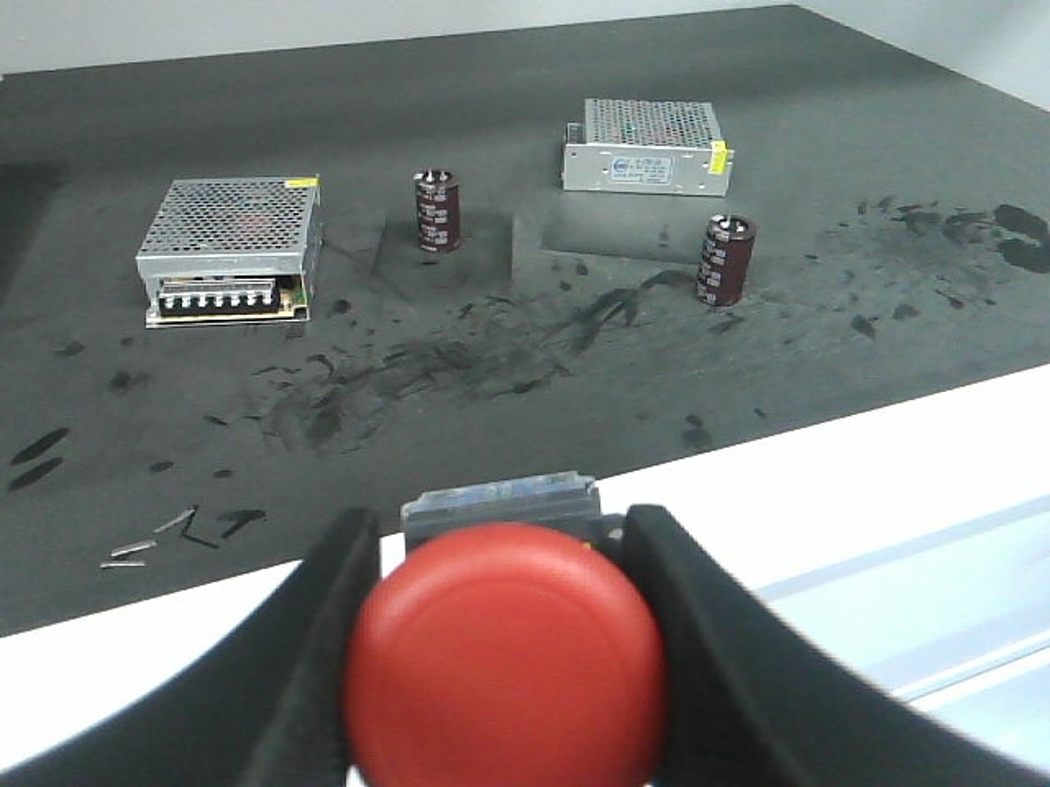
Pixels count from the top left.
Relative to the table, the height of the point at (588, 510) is 20.0 centimetres.
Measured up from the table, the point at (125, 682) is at 2.0 centimetres.
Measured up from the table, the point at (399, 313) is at 0.0 centimetres.
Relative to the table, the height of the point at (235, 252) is 4.0 centimetres.
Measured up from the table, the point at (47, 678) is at 2.1 centimetres.
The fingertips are 19.4 centimetres off the table.
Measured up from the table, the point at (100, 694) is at 2.0 centimetres.
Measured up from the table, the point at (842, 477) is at 1.8 centimetres.
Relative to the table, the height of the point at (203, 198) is 3.9 centimetres.
